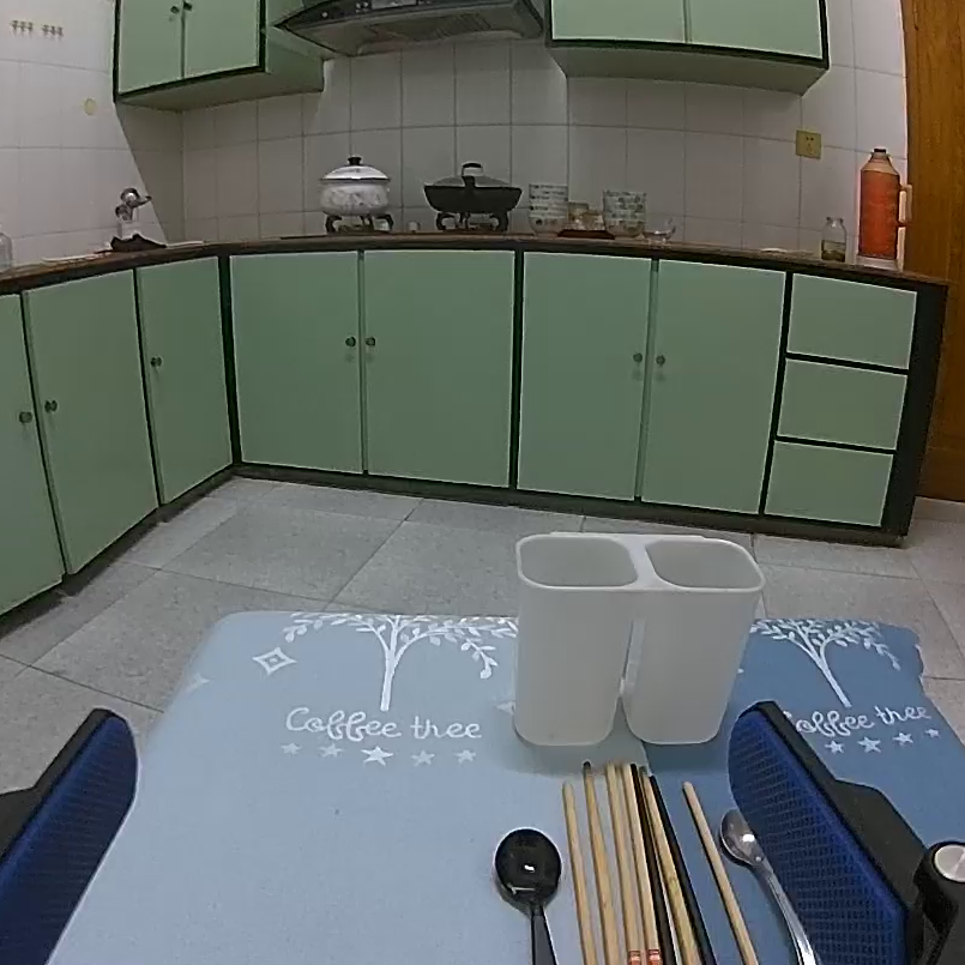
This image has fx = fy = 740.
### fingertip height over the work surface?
9 inches

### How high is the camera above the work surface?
13 inches

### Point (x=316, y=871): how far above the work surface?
0 inches

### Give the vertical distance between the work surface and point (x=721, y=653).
3 inches

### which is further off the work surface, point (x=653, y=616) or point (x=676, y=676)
Point (x=653, y=616)

